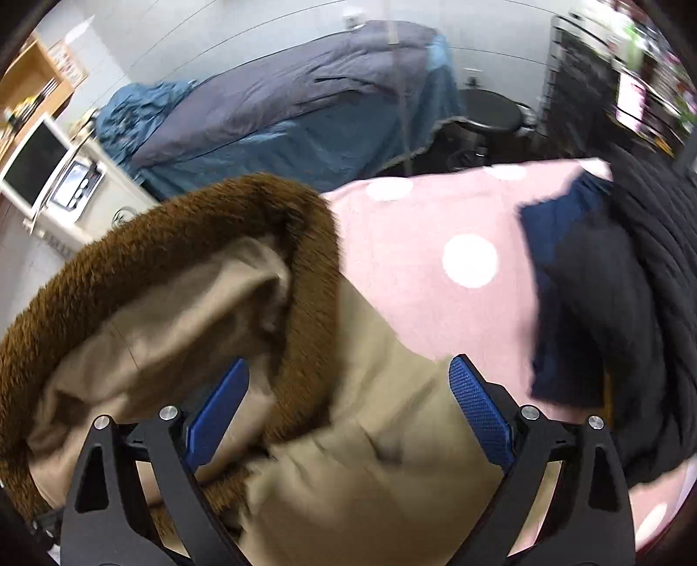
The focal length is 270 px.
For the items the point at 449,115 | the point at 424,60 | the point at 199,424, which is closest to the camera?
the point at 199,424

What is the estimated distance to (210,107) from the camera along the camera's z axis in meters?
0.813

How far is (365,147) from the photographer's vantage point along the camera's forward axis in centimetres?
68.8

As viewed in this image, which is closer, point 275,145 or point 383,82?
point 383,82

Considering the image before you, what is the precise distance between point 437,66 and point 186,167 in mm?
1086

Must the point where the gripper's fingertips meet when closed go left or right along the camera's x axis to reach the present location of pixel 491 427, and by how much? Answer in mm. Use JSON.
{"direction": "right", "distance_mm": 46}

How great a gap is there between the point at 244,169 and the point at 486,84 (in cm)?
113.0

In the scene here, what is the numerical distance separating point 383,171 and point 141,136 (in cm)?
132.9

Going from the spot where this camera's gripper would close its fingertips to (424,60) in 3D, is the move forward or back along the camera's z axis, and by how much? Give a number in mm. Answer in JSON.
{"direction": "forward", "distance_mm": 331}

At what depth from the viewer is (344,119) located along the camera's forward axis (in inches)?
23.60

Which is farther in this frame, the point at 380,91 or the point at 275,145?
the point at 275,145

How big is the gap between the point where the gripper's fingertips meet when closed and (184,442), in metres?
0.087

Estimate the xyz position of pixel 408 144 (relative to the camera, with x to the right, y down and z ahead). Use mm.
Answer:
(174, -391, 677)

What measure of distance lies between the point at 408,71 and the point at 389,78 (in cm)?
5.0

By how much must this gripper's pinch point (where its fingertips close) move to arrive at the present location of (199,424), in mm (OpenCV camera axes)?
(-45, 6, -66)

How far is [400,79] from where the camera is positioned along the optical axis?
0.474m

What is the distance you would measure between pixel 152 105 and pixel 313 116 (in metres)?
1.204

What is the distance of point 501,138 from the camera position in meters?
0.695

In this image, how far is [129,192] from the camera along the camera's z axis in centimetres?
79.5

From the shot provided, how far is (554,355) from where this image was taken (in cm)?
20.2

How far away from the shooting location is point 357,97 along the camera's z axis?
1.716 feet

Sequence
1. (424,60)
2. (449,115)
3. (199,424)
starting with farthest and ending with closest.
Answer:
(449,115) → (424,60) → (199,424)

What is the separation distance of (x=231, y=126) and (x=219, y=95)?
364 millimetres

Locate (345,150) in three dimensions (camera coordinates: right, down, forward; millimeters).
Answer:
(-4, -383, 713)

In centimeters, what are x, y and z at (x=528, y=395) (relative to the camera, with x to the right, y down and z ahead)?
(18.6, 11.6, 21.2)

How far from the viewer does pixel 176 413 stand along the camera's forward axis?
0.064 meters

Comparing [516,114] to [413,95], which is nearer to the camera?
[413,95]
